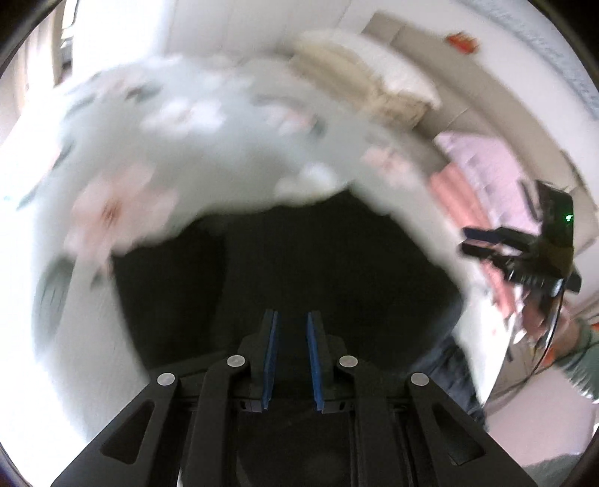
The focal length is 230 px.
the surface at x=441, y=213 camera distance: 654 mm
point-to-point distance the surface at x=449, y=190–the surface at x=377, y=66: 580 mm
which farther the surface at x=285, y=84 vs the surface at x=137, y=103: the surface at x=285, y=84
